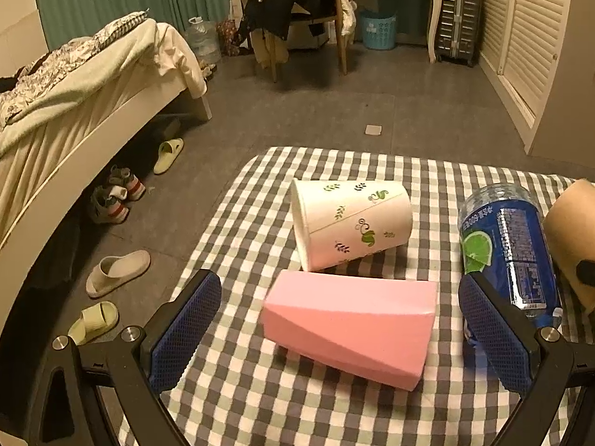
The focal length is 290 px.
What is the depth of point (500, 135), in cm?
124.5
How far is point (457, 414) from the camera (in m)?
0.133
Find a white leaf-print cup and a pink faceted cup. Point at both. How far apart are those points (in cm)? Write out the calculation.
White leaf-print cup: pixel (355, 221), depth ≈ 18.9 cm
Pink faceted cup: pixel (350, 329), depth ≈ 13.5 cm
Difference in the image plane ≈ 5.1 cm
Depth difference = 18.9 - 13.5 = 5.4 cm
Total distance = sqrt(difference in the image plane^2 + depth difference^2) = sqrt(5.1^2 + 5.4^2) = 7.4 cm
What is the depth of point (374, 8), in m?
2.133
